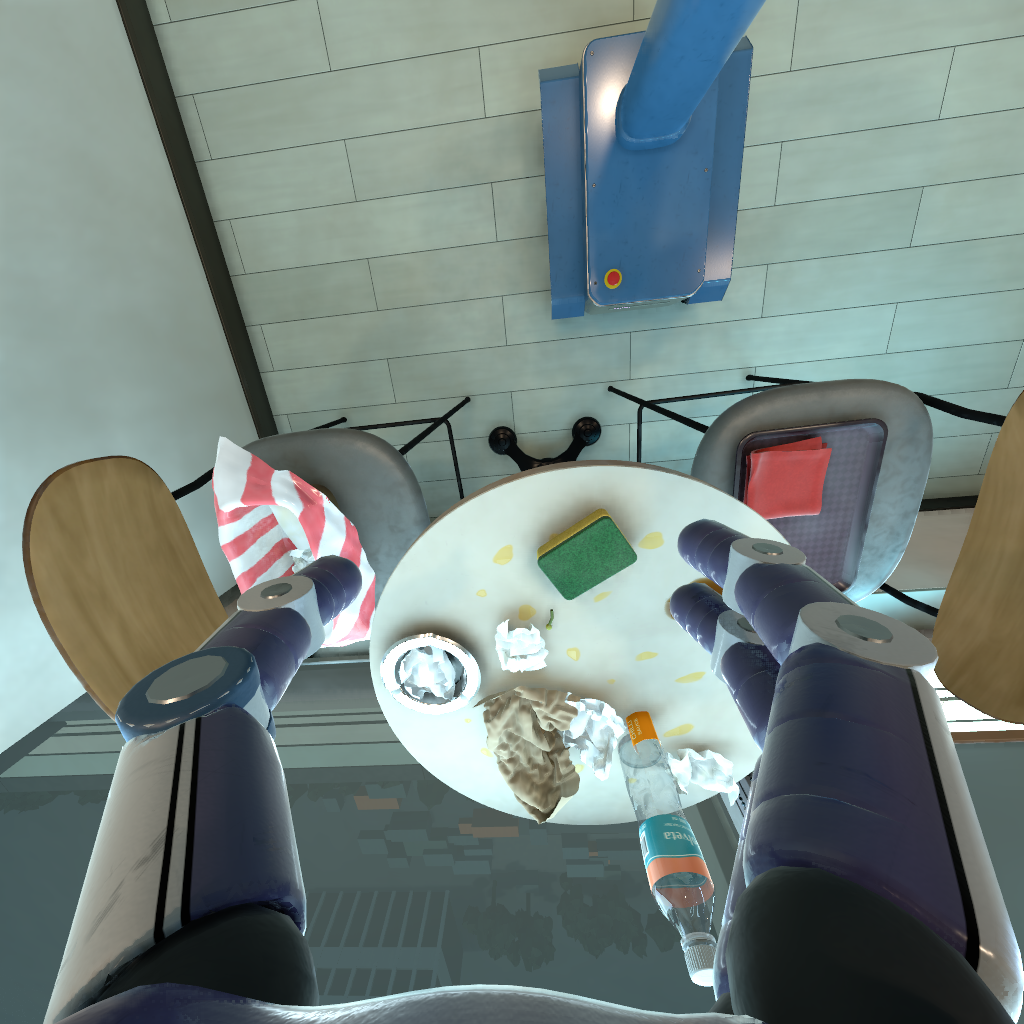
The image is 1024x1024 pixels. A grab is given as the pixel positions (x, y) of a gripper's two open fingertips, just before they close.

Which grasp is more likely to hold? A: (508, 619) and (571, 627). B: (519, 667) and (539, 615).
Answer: B

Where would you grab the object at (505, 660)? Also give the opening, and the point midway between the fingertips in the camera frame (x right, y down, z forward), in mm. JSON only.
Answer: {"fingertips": [[487, 627], [550, 633]], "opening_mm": 81, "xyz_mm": [9, 150, 471]}

